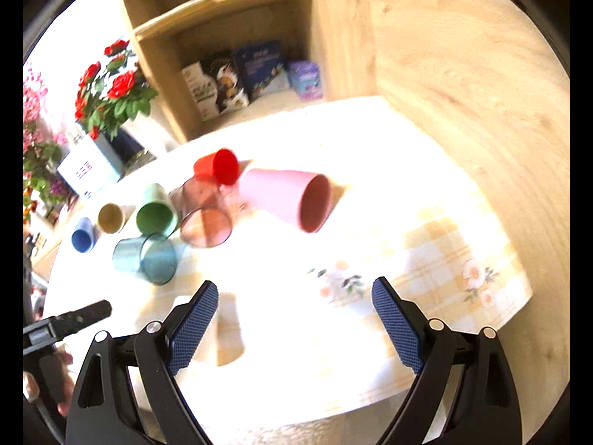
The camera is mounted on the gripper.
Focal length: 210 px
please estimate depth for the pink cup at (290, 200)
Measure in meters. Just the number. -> 0.212
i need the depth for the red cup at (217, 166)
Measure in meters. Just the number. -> 0.307
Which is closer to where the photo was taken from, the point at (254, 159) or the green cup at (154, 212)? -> green cup at (154, 212)
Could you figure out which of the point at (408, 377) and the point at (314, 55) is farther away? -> point at (314, 55)
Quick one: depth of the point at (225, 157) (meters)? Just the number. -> 0.319
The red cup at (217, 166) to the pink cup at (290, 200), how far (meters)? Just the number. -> 0.164
